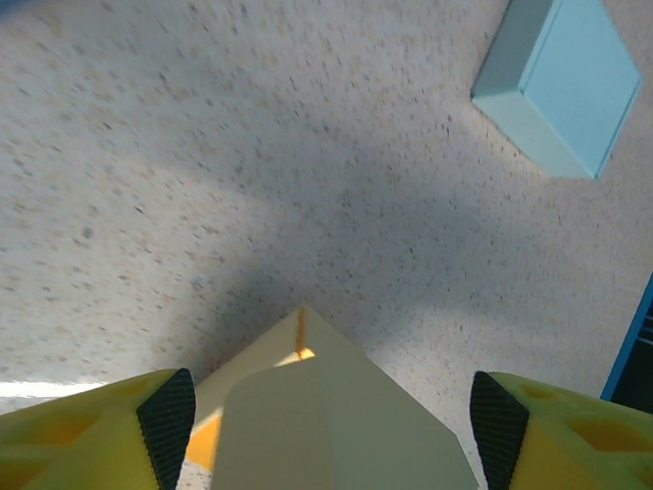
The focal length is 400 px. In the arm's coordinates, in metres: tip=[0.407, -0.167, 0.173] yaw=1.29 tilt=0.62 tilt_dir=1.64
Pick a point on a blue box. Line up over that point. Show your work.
Blue box: at (558, 82)
Going straight down, the gripper lands at: (176, 243)
Gap right in the image: about 0.272 m
Gap up in the image: about 0.095 m
Image right, in the arm's axes = (cos(yaw), sin(yaw)) = (cos(1.29), sin(1.29)) = (0.277, 0.961)
Image up, in the arm's axes = (-sin(yaw), cos(yaw)) = (-0.961, 0.277)
Move = gap right * image right + gap up * image up = 0.272 * (0.277, 0.961) + 0.095 * (-0.961, 0.277) = (-0.016, 0.288) m
New position = tip + move = (0.407, -0.167) + (-0.016, 0.288) = (0.391, 0.121) m
Length of the move = sqrt((-0.016)^2 + 0.288^2) = 0.288 m
Lined up before moving (within 0.02 m)? 0.288 >= 0.02, so no
